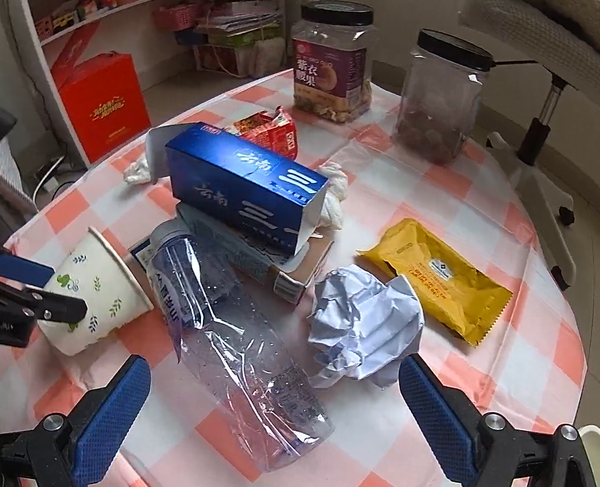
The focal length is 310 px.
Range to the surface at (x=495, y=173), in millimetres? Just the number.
365

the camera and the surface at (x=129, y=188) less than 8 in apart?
No.

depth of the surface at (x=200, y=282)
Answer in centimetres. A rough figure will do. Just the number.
19

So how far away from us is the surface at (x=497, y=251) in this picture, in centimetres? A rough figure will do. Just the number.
28

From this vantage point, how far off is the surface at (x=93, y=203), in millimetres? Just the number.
308

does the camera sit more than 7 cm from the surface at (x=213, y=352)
Yes.

